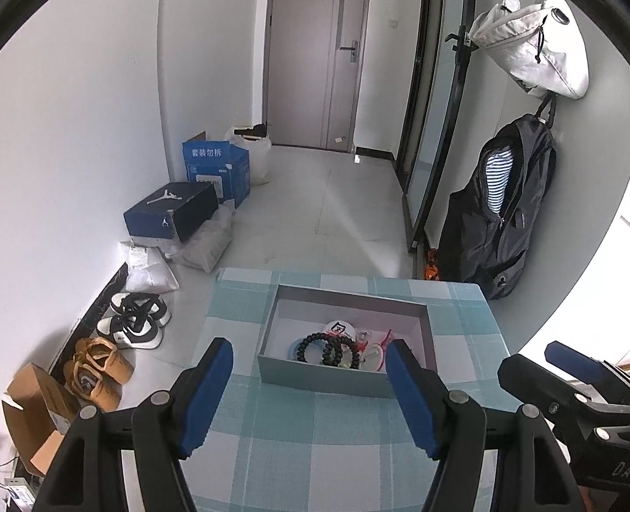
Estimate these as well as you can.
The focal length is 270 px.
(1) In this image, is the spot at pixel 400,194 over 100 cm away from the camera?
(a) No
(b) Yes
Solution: (b) Yes
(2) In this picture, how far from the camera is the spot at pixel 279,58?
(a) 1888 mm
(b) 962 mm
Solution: (a) 1888 mm
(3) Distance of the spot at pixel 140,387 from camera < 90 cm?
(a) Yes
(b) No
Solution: (a) Yes
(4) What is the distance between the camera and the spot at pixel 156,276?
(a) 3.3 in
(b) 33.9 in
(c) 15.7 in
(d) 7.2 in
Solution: (b) 33.9 in
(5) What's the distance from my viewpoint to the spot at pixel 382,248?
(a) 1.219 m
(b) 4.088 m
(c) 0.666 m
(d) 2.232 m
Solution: (a) 1.219 m
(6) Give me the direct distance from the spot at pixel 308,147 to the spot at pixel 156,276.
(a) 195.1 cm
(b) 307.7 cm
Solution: (a) 195.1 cm
